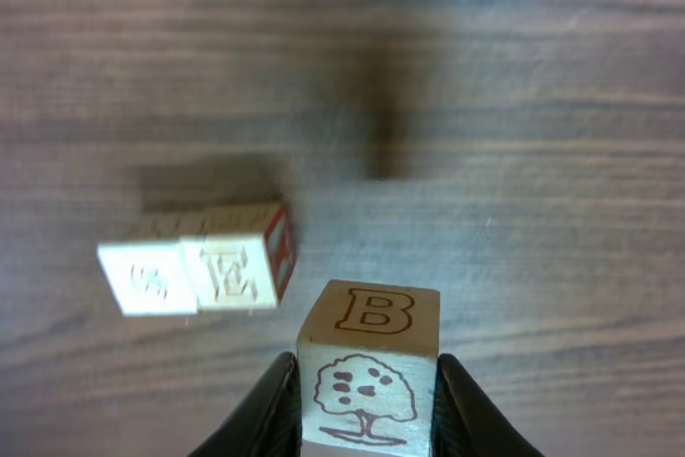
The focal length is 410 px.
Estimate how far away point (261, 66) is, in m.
0.140
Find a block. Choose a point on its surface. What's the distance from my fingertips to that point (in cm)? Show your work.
Where the fingertips would meet: pixel (365, 378), depth ≈ 9.5 cm
Block: pixel (368, 331), depth ≈ 9.0 cm
Forward = object depth - fingertip depth = 9.0 - 9.5 = -0.5 cm
Right of the fingertips ≈ 0.1 cm
Down from the fingertips ≈ -1.2 cm
Distance = √(forward² + right² + down²) = √((-0.5)² + 0.1² + (-1.2)²) = 1.3 cm
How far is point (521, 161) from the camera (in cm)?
14.9
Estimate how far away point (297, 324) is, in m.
0.190
